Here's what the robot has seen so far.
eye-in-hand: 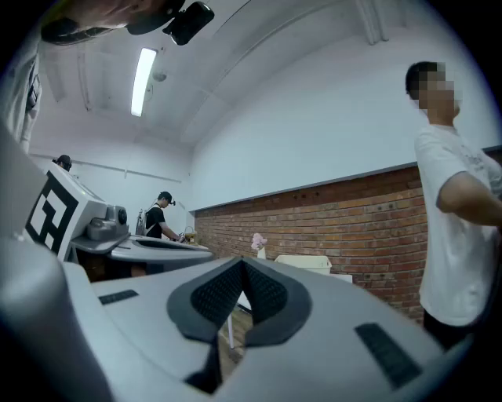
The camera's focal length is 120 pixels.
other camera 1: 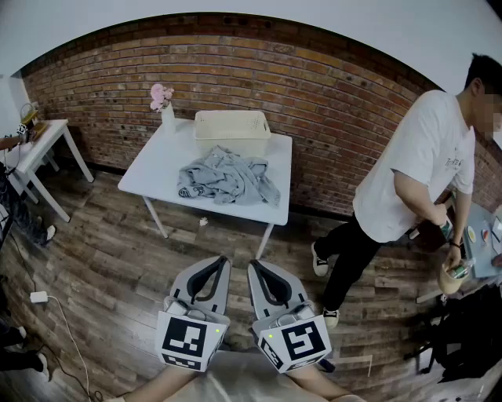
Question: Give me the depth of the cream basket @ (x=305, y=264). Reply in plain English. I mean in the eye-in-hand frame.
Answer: The z-distance from the camera to the cream basket @ (x=305, y=264) is 0.77 m.

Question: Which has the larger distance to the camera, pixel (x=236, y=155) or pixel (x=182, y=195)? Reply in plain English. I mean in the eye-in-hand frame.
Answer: Seen from the camera, of pixel (x=236, y=155) and pixel (x=182, y=195) the further one is pixel (x=182, y=195).

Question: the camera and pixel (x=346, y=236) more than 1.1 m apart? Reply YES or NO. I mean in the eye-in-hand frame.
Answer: NO

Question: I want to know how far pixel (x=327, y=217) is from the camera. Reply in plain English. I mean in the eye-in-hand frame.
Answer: Measured from the camera, pixel (x=327, y=217) is 0.79 m away.

